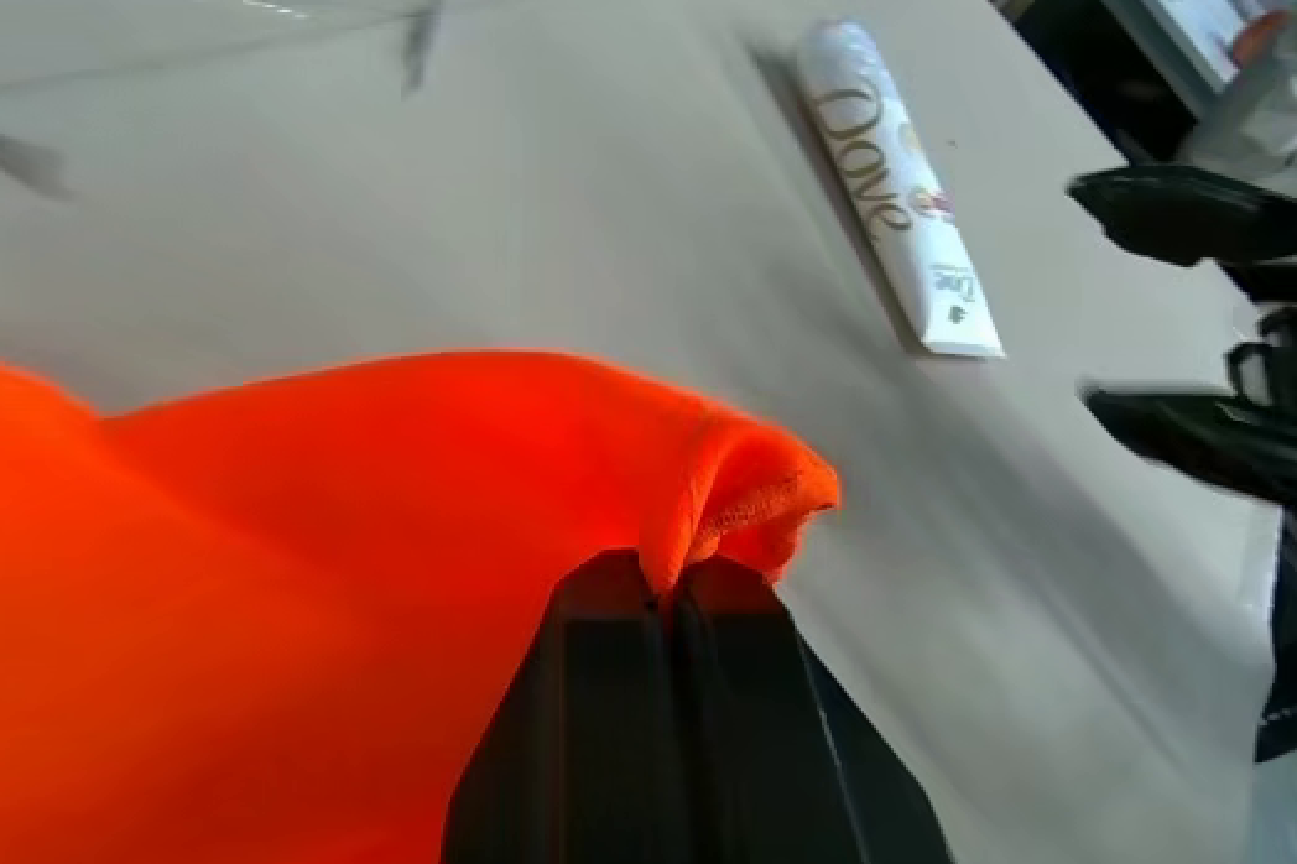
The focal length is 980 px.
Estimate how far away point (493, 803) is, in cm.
6.4
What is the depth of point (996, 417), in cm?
36.9
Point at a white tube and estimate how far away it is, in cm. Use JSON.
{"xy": [860, 110], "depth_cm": 38.4}
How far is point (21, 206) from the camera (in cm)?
19.7
